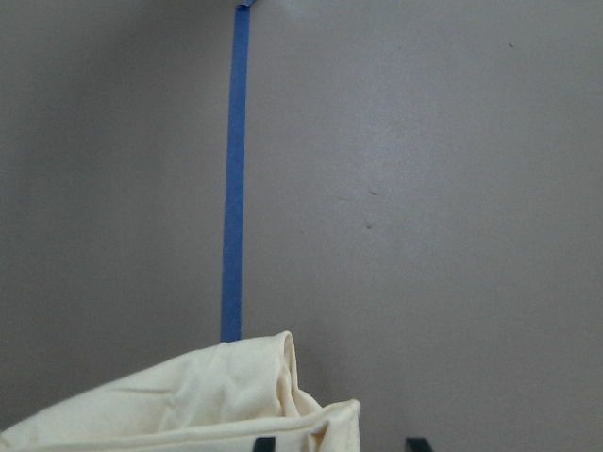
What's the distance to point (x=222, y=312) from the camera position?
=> 218 millimeters
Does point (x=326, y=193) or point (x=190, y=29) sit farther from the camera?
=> point (x=190, y=29)
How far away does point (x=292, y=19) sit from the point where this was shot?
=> 295 millimeters
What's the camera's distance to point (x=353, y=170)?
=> 255 millimeters
